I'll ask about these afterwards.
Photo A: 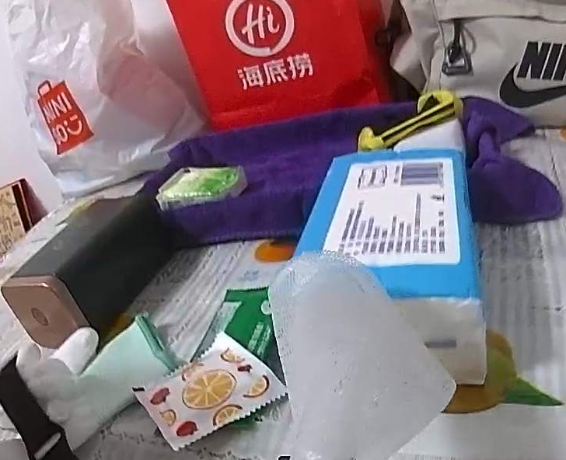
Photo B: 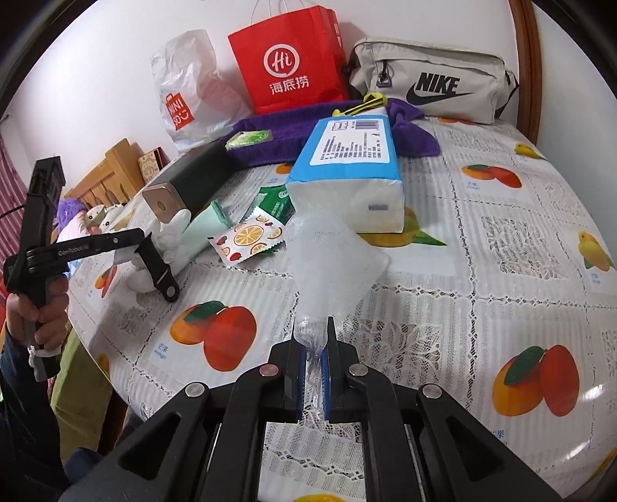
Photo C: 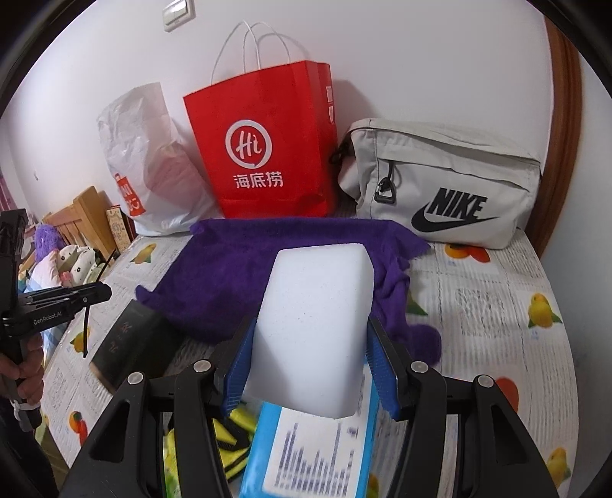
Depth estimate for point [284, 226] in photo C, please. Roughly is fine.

The depth of point [284, 226] in photo C is 0.37m.

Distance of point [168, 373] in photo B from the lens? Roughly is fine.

Measured from the camera, point [168, 373] in photo B is 0.15m away.

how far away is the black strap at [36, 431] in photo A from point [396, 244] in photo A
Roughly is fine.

The direct distance between point [396, 244] in photo A and the black strap at [36, 431] in photo A works out to 0.21m.

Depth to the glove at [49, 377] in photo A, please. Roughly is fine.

The distance from the camera to the glove at [49, 377] in photo A is 0.24m.

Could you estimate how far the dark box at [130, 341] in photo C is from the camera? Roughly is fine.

The dark box at [130, 341] in photo C lies at roughly 0.20m from the camera.

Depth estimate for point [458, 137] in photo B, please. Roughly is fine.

Relative to the camera, point [458, 137] in photo B sits at a depth of 0.30m.

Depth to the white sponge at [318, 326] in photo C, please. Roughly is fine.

The picture puts the white sponge at [318, 326] in photo C at a depth of 0.10m.

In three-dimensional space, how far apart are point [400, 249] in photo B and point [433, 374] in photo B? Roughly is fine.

The distance separating point [400, 249] in photo B and point [433, 374] in photo B is roughly 0.10m.

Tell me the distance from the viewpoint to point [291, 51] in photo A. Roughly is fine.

Seen from the camera, point [291, 51] in photo A lies at a depth of 0.54m.

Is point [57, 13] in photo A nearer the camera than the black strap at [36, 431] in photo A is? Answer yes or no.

No.

